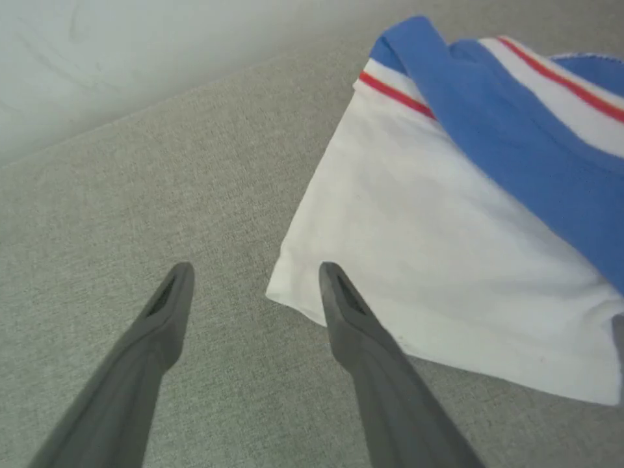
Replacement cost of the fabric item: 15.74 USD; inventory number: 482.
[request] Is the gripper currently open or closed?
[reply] The gripper is open.
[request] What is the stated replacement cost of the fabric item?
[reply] 15.74 USD
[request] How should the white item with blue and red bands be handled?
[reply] It should be grasped gently by an edge or corner, so that it is not pulled out of shape.
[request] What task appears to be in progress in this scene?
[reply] The gripper appears to be about to fold or straighten a piece of fabric.
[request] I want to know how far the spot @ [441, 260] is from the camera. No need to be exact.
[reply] 0.16 m
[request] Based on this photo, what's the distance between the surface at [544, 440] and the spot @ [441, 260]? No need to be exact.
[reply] 0.08 m
